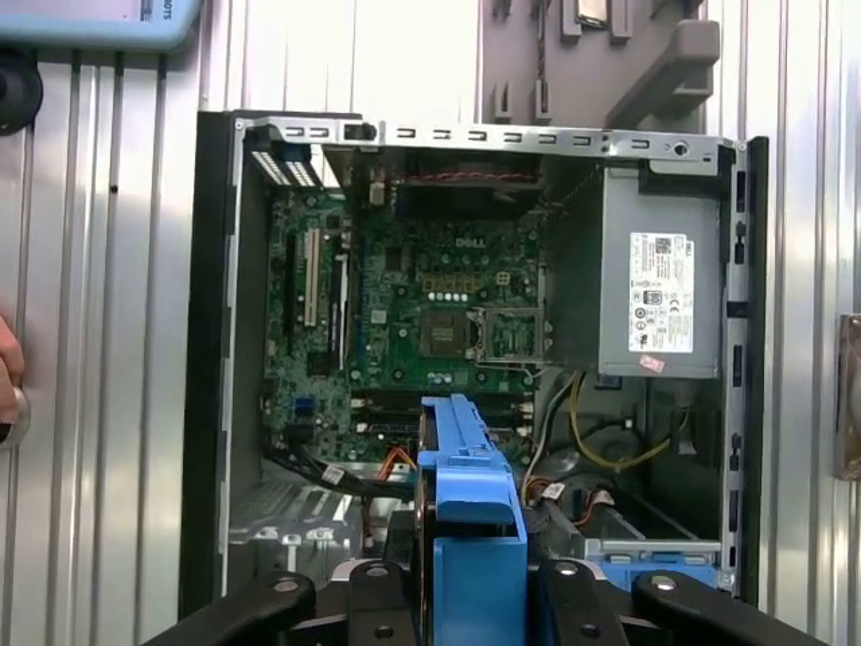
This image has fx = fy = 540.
<question>Left or right: which way does the motherboard @ [396, 308] travel to reach the white sticker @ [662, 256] in this shot?</question>
<answer>Right</answer>
<question>Is the white sticker narrow enough to grasp if the fingers open to 2 centimetres?</question>
<answer>No</answer>
